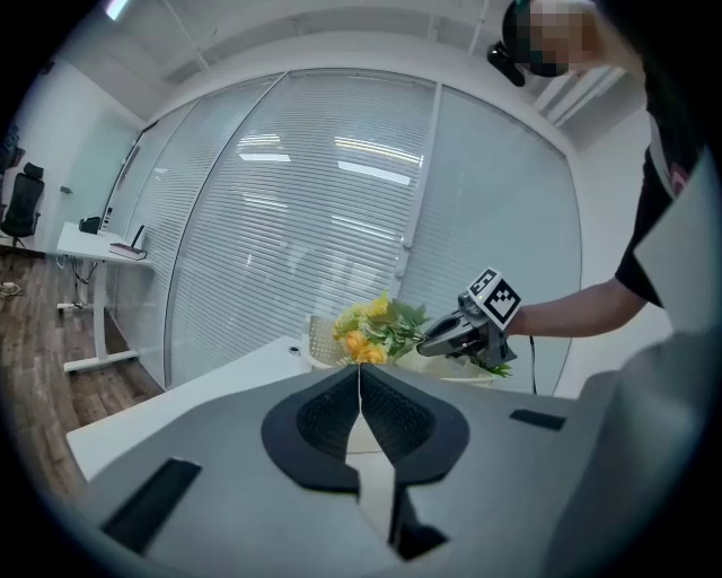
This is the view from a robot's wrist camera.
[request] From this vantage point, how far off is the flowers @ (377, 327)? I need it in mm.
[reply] approximately 260 millimeters
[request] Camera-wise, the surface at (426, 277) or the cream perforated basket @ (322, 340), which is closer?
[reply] the cream perforated basket @ (322, 340)
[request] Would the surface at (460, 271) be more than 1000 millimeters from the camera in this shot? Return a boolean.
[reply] false
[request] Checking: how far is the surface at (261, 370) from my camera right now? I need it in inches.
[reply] approximately 12.3 inches
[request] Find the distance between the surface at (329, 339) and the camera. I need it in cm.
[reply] approximately 40.0 centimeters
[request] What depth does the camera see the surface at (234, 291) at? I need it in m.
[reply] approximately 0.607 meters
